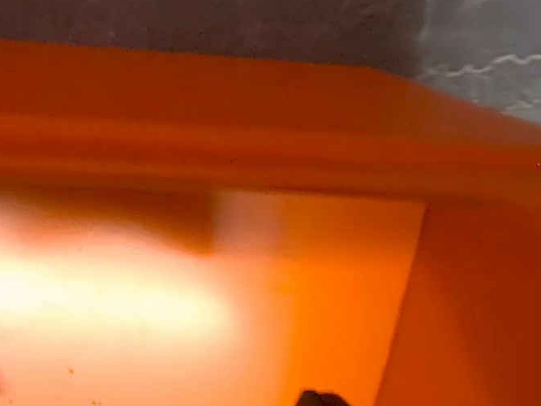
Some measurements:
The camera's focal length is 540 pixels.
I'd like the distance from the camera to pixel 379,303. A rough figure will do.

148 millimeters

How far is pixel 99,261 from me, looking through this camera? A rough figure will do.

115 millimeters

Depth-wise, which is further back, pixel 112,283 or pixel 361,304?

Pixel 361,304

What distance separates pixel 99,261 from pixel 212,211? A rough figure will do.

26 millimeters

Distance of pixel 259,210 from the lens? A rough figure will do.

126 millimeters

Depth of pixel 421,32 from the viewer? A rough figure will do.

128 millimeters

